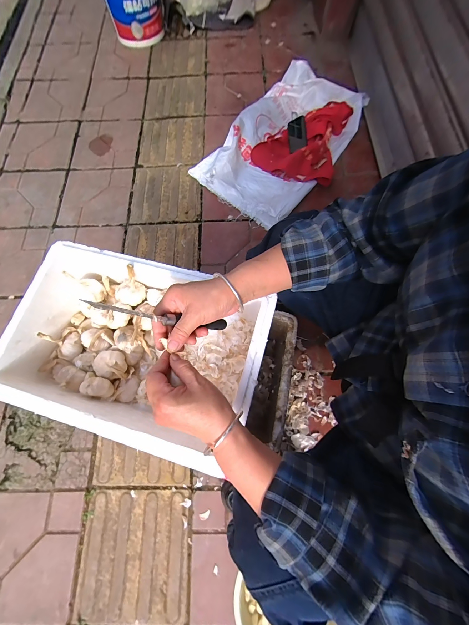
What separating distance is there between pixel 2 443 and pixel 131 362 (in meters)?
0.627

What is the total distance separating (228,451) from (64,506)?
0.766m

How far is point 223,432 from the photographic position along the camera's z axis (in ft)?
0.828

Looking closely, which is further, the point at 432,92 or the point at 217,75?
the point at 217,75

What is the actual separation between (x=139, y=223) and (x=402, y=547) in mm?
1110

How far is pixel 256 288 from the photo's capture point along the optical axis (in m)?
0.314

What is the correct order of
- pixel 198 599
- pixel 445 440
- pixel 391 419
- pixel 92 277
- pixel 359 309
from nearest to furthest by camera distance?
pixel 445 440
pixel 391 419
pixel 359 309
pixel 92 277
pixel 198 599

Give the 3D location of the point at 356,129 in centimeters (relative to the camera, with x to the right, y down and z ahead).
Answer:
(57.4, -86.5, 112.4)

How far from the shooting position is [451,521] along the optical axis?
0.613ft

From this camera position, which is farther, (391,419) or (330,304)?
(330,304)

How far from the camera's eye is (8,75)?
131.0 centimetres

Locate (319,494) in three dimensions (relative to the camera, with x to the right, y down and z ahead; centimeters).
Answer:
(8.7, 18.5, 24.1)

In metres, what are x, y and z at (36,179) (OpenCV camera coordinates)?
(-0.881, -0.595, 1.062)

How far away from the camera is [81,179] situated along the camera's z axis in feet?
3.474

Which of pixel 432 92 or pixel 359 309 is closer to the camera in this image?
pixel 359 309

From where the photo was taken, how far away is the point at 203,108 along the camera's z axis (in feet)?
3.934

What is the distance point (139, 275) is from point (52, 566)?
844 mm

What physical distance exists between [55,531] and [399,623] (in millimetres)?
874

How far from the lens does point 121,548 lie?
2.145 feet

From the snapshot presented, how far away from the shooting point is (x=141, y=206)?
39.74 inches

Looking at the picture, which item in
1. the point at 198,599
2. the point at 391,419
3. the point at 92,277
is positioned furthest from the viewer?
the point at 198,599

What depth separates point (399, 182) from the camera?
26.4 cm

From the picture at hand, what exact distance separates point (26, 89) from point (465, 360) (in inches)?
81.17
